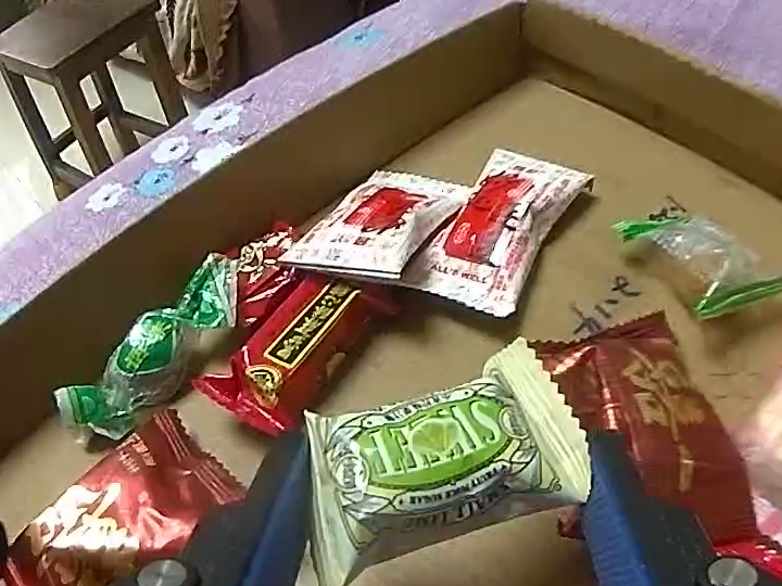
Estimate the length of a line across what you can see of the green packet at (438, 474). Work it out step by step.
Real size ~ 2.5 cm
Opposite edges: (411, 399), (460, 534)
Size in pixels = sqrt((460 - 411)**2 + (534 - 399)**2) = 144 px
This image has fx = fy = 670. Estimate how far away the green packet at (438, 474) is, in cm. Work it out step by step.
Distance from the camera = focal length * real size / size in pixels = 670 * 2.5 / 144 = 11.6 cm
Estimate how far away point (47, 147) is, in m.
1.28
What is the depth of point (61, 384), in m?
0.18
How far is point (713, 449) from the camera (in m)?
0.15
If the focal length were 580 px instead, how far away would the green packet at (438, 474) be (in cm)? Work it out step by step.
Distance from the camera = focal length * real size / size in pixels = 580 * 2.5 / 144 = 10.1 cm
